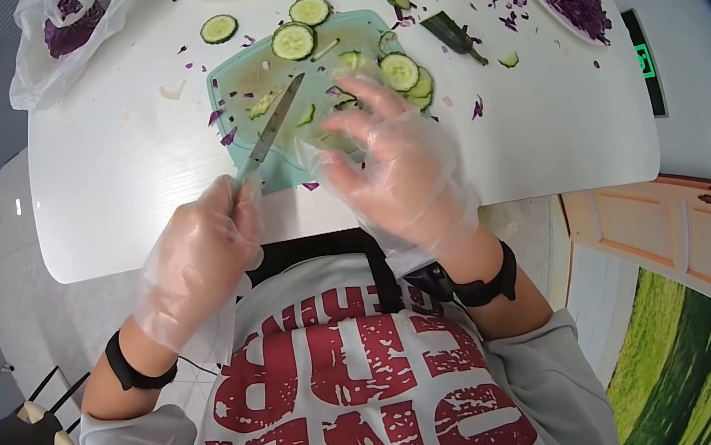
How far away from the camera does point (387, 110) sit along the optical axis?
21.2 cm

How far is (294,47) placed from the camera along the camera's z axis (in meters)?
0.238

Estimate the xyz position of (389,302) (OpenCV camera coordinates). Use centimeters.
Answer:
(3.6, 8.3, 30.0)

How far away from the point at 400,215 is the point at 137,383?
0.261 meters

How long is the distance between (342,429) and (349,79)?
26.5 cm

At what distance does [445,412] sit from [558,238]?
47.28 inches

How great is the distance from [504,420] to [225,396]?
0.708ft

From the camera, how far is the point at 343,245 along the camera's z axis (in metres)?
0.365

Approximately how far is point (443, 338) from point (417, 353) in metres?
0.028

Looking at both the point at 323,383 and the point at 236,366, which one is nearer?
the point at 323,383

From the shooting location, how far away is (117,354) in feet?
0.583

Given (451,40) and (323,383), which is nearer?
(323,383)

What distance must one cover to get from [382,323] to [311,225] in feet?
0.353

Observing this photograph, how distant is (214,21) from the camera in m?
0.228

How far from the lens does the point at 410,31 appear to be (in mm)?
250

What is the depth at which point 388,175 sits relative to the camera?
0.202 meters

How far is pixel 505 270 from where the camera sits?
8.95 inches

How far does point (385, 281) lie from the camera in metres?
0.318

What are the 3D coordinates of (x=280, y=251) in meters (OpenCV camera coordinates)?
(-0.100, 0.038, 0.387)

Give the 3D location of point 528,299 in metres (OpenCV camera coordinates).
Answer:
(0.171, 0.070, 0.247)

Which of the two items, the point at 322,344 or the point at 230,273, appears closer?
the point at 230,273
